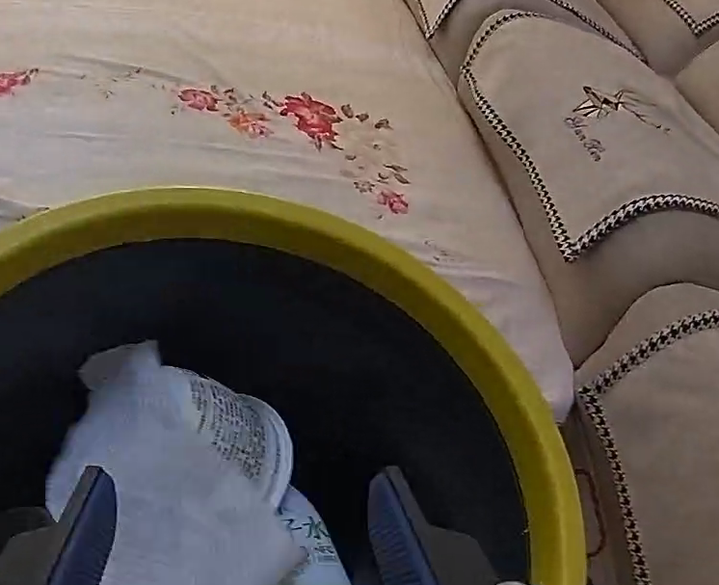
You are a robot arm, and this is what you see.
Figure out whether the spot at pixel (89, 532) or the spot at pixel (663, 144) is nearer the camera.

the spot at pixel (89, 532)

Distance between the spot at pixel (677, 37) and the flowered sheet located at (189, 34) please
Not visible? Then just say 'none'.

roughly 122.1 centimeters

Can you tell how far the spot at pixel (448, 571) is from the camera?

roughly 8.4 centimeters

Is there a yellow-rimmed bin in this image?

yes

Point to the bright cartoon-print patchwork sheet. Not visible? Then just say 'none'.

none

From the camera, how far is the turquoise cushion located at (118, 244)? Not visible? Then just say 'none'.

none

